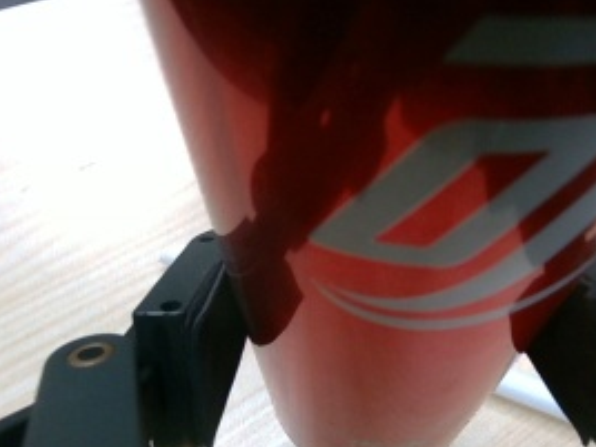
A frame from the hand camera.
* **lens-to-surface at (32,25) distance:** 37.3 cm
* **more remote of the surface at (65,96) and the surface at (312,167):** the surface at (65,96)
* **the surface at (359,225) depth value:** 4.9 cm
* **point-to-point distance the surface at (312,167)–the surface at (41,199):** 25.5 cm
* **distance camera to the surface at (43,319):** 21.8 cm
* **depth of the surface at (316,392):** 8.3 cm
* **the surface at (41,199) z distance from camera:** 26.3 cm
* **3D dist the surface at (32,25) to the surface at (359,225):** 40.8 cm
